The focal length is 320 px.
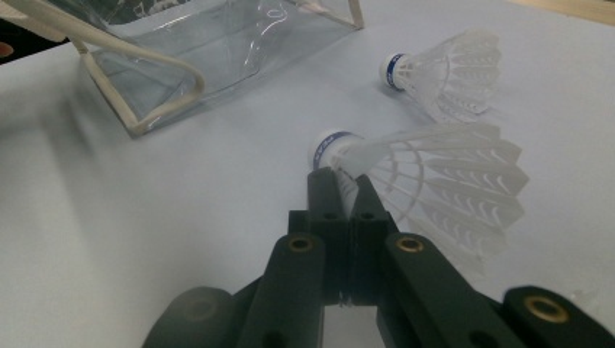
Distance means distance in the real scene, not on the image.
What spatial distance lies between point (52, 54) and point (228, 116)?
29.7 centimetres

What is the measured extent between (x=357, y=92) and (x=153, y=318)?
0.676ft

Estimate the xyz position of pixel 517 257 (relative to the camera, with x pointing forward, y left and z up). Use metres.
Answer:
(0.152, -0.102, -0.041)

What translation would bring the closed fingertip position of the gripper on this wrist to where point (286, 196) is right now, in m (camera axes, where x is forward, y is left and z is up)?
(0.082, 0.021, -0.008)

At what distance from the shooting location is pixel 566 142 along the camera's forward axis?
0.638 feet

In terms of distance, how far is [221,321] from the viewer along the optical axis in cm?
5.2

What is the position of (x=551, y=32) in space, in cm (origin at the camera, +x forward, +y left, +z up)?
(27.5, -21.5, 12.4)

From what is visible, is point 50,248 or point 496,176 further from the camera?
point 50,248

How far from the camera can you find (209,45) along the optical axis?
1.117 ft

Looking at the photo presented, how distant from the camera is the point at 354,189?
0.323 feet

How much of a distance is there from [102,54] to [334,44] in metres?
0.257

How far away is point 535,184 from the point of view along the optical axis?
17.7 cm

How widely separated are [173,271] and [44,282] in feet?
0.252

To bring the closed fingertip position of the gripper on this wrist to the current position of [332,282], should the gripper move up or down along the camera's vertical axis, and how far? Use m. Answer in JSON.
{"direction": "down", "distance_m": 0.021}

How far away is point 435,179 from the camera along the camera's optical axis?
0.440ft

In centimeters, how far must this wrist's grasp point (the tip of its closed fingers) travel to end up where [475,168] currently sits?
6.8

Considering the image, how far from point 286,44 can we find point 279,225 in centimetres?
21.5

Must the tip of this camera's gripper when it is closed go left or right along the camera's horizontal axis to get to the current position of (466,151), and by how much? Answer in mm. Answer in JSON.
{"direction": "right", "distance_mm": 62}

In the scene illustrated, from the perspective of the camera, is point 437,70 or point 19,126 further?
point 19,126

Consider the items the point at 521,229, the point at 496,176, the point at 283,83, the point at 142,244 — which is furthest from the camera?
the point at 283,83

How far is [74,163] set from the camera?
9.55 inches

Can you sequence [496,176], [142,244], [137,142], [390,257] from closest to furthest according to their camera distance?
[390,257], [496,176], [142,244], [137,142]

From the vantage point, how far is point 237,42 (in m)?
0.338

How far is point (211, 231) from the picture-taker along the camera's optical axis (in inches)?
7.27

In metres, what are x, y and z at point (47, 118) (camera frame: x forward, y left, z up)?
(0.291, 0.242, 0.052)

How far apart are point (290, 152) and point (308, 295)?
0.167 metres

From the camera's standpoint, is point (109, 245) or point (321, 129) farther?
point (321, 129)
